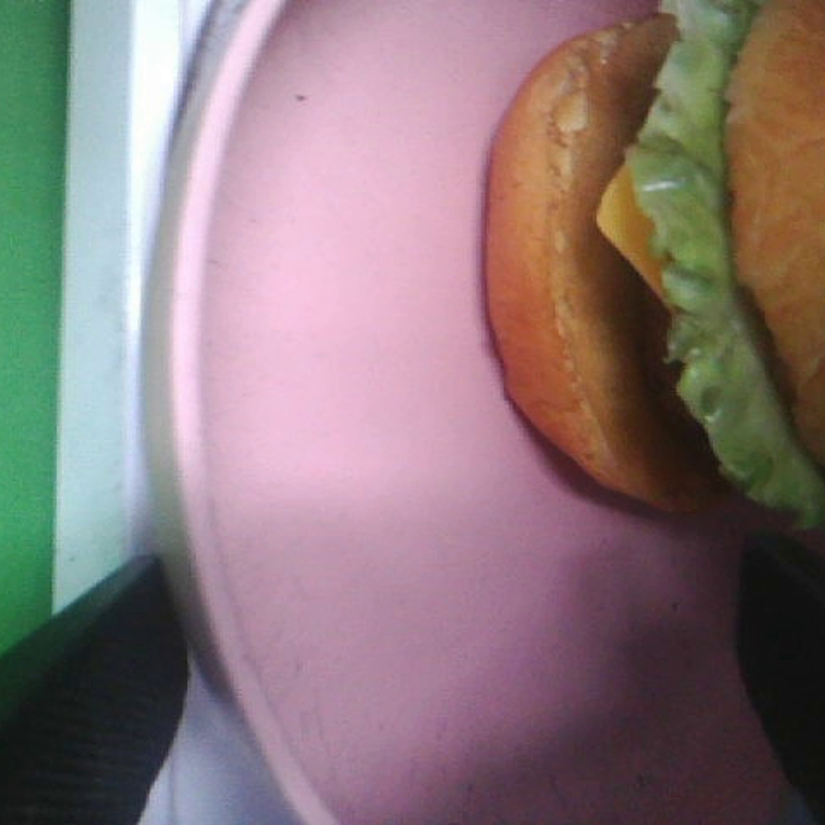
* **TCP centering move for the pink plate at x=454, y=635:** right 1 millimetre, down 32 millimetres
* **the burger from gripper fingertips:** 69 millimetres
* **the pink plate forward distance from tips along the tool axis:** 36 millimetres
